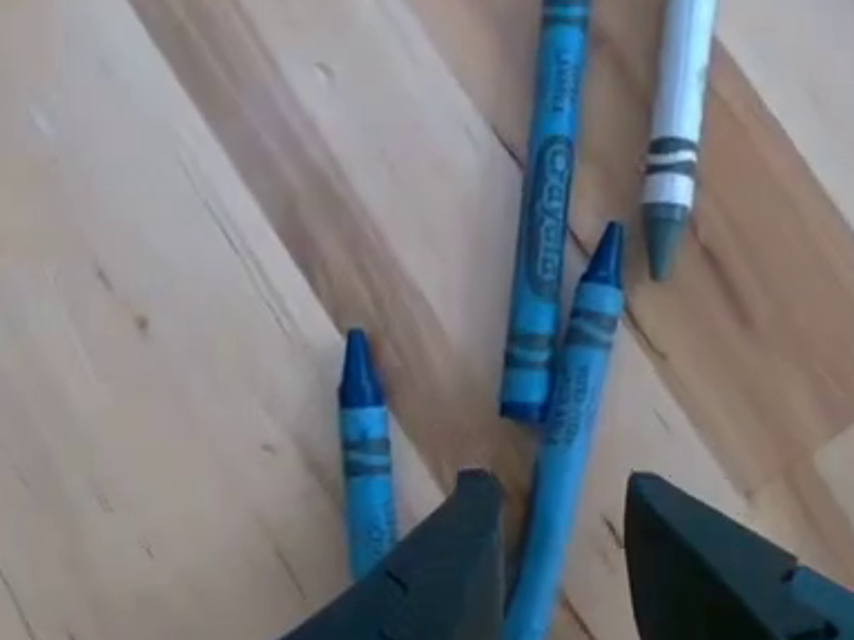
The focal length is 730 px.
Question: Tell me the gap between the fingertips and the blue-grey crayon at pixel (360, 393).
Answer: 4.4 cm in a straight line.

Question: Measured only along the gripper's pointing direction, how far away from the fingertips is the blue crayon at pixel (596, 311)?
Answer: 2.7 cm in the pointing direction.

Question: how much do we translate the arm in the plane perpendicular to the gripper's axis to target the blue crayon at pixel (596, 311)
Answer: Shift 0.5 cm to the right and 2.2 cm up.

